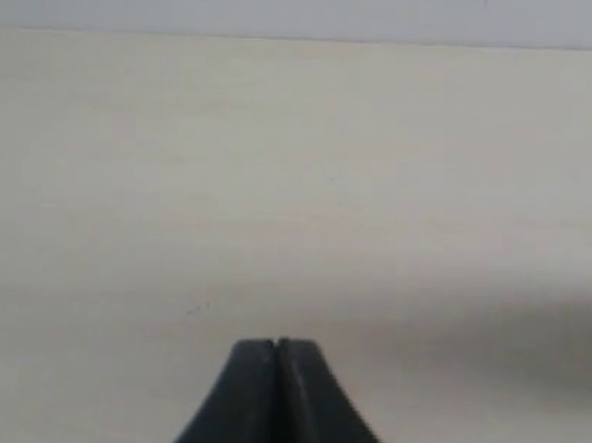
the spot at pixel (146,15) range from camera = 64.2 cm.
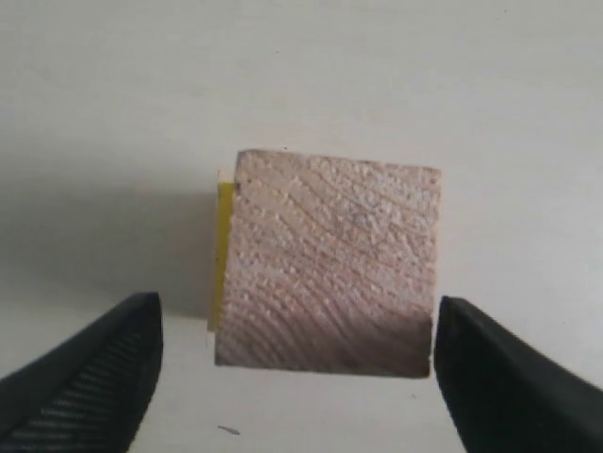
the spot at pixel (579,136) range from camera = 33.6 cm.
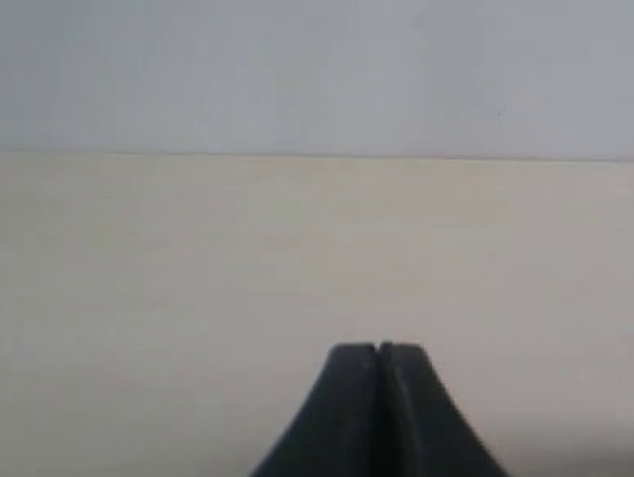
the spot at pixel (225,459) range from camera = 41.3 cm.
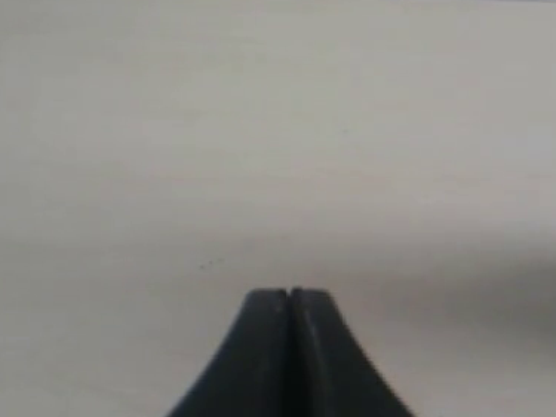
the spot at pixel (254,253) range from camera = 38.9 cm.
